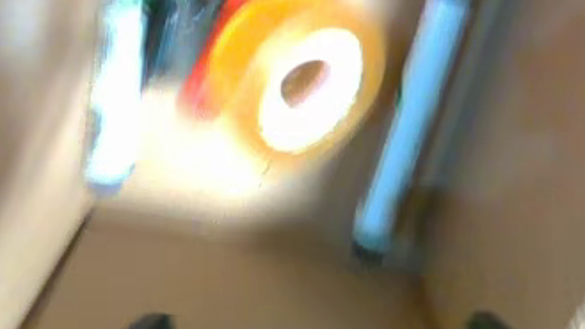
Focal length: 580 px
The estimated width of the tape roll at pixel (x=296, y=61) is 5.8cm.
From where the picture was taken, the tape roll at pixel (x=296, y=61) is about 18.3cm away.
